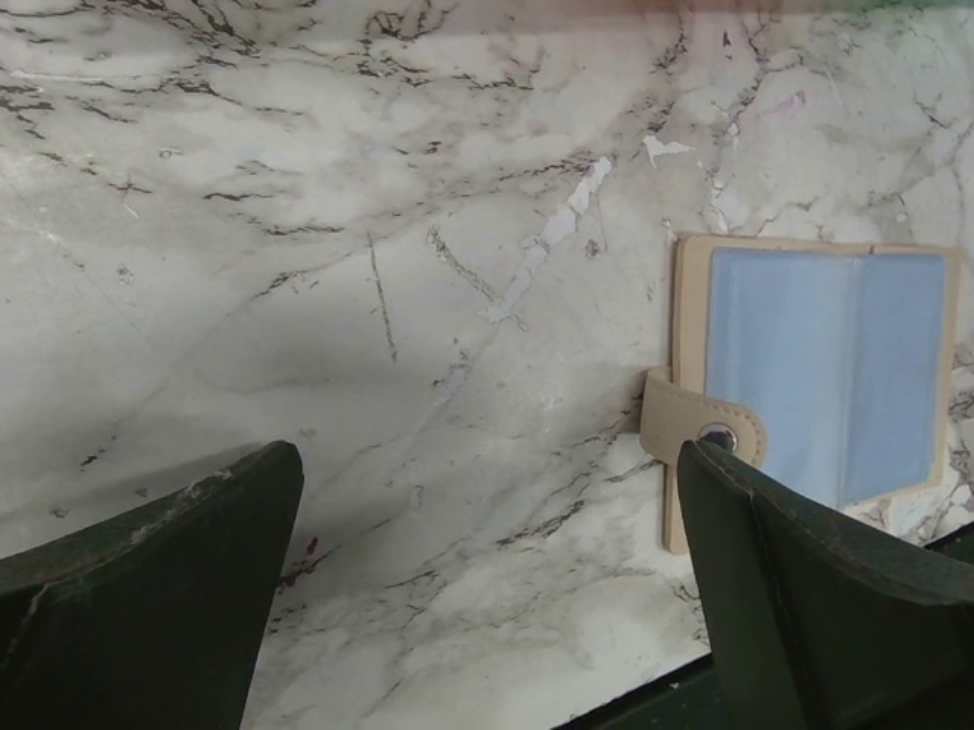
| range to the card holder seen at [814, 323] | 23.4 centimeters. |
| the card holder left/right of gripper | Right. |
